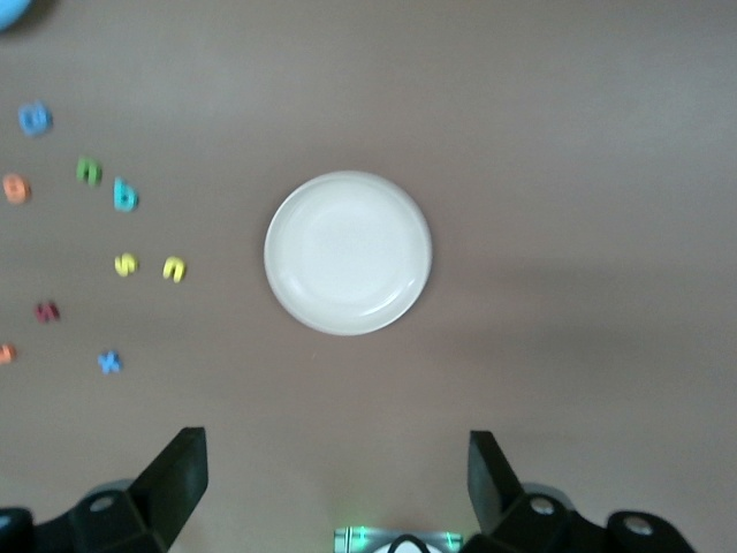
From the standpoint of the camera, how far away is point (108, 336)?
1.966ft

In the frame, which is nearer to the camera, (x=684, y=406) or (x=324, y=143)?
(x=324, y=143)

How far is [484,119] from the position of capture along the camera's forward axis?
51.7 centimetres

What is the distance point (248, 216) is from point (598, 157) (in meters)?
0.43

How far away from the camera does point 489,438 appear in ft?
0.45

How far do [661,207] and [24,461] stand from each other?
3.103 feet

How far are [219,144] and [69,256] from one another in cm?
24.9

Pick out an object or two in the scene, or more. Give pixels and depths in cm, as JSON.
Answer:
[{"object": "beige plate", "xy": [347, 252], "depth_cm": 55.7}]

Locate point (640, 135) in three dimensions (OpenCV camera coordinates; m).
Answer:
(0.316, -0.168, 0.519)

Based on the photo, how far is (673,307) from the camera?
574 millimetres

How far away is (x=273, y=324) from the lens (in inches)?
23.25

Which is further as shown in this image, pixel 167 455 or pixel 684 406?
pixel 684 406

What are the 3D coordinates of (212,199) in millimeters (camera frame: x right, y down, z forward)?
(-196, -96, 547)

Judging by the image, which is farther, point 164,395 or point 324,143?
point 164,395

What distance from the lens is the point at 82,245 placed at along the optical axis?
0.56 metres

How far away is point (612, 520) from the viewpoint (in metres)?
0.10

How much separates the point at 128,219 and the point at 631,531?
1.964 ft

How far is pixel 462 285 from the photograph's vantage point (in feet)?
1.87
